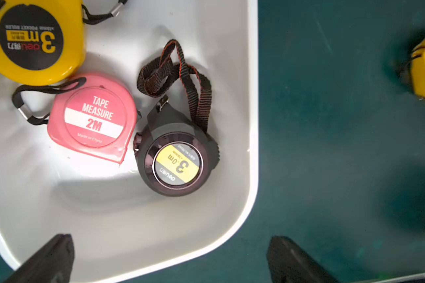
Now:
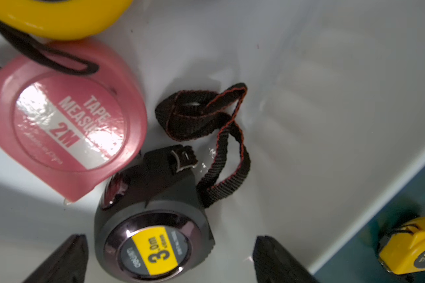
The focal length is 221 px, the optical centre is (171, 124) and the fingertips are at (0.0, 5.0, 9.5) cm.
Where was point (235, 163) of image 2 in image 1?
[199, 87]
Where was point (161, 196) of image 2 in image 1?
[155, 127]
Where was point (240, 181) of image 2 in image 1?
[209, 96]
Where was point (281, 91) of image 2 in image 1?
[203, 26]
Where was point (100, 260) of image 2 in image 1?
[152, 187]
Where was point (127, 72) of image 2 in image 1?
[105, 75]
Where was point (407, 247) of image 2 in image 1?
out of view
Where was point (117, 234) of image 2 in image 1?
[147, 163]
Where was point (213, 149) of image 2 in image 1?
[184, 88]
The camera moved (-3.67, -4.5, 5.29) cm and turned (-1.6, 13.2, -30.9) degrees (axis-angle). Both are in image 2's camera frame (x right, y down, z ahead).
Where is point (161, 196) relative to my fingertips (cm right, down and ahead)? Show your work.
In image 1: (155, 127)
Lens distortion: small
With the camera's turn undone = (155, 127) rotated by (1.6, -13.2, 30.9) degrees = (107, 98)
Shift in y = 98 - 196 = -98 px
Pixels from centre = 98 - 124 = -26 px
Depth = (focal length × move down - pixels from centre × move ahead) / shift = (221 × (-4.5) - (-26) × 5.29) / (-98) = (-994.5 - (-137.54)) / (-98) = -856.96 / (-98) = 8.7 cm
Right of the camera ≈ -0.4 cm
Down from the camera ≈ 2.6 cm
Offset = (right, down, depth) - fingertips = (-0.4, 2.6, 8.7) - (0.0, 5.0, 9.5) = (-0.4, -2.4, -0.8) cm
Is that point where the fingertips would close? no
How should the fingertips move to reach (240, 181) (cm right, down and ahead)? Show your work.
In image 1: (209, 96)
Lens distortion: small
With the camera's turn undone = (209, 96) rotated by (1.6, -13.2, 30.9) degrees = (171, 100)
Shift in y = 100 - 181 = -81 px
Pixels from centre = 100 - 124 = -24 px
Depth = (focal length × move down - pixels from centre × move ahead) / shift = (221 × (-4.5) - (-24) × 5.29) / (-81) = (-994.5 - (-126.96)) / (-81) = -867.54 / (-81) = 10.7 cm
Right of the camera ≈ 3.3 cm
Down from the camera ≈ 2.6 cm
Offset = (right, down, depth) - fingertips = (3.3, 2.6, 10.7) - (0.0, 5.0, 9.5) = (3.3, -2.4, 1.2) cm
Is that point where the fingertips would close? no
